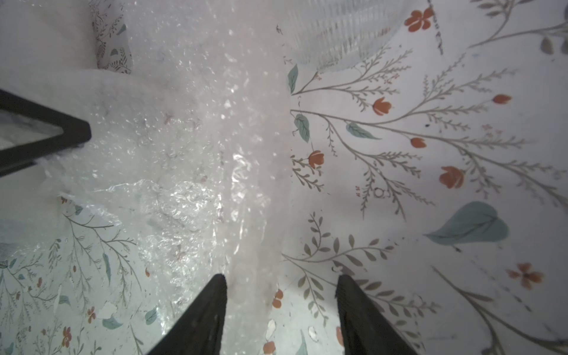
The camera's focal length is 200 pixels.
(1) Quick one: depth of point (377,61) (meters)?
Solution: about 0.140 m
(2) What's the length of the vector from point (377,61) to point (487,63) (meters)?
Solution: about 0.060 m
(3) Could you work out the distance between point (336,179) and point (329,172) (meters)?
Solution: about 0.007 m
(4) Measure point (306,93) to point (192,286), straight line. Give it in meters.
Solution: about 0.171 m
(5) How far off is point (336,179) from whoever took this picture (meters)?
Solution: about 0.135 m
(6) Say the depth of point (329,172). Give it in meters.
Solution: about 0.138 m
